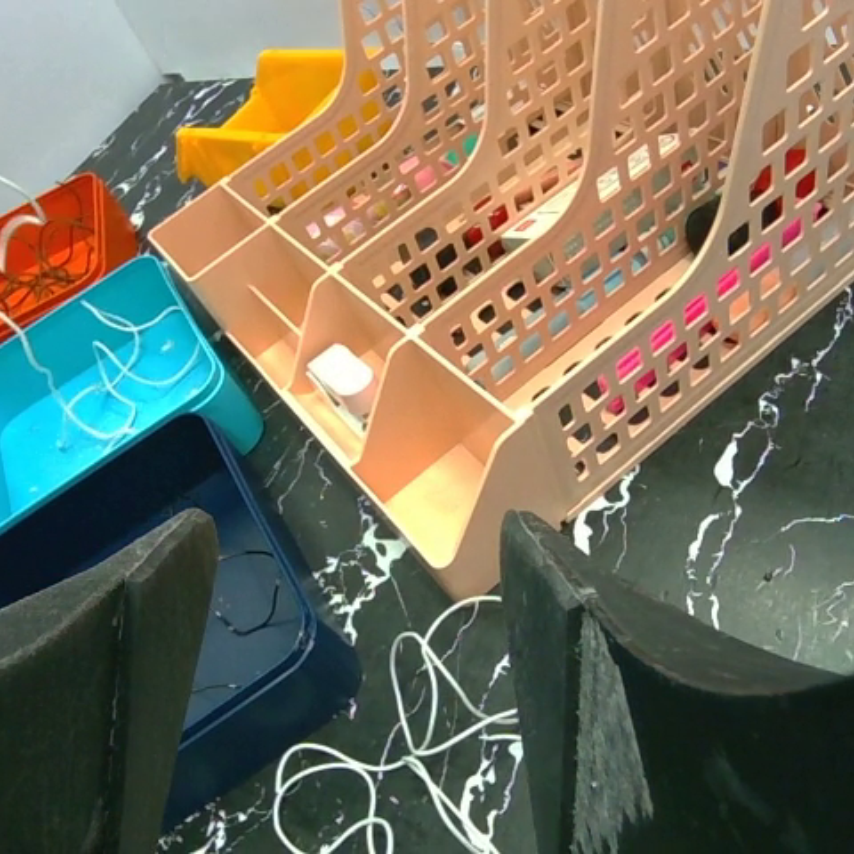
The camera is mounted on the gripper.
What's the horizontal offset of the navy tray seen at (63, 538) from the tool tip in this view?
Left 186 mm
Given the gripper's current pointing direction, how far ahead of the fingertips is the navy tray seen at (63, 538)?
167 mm
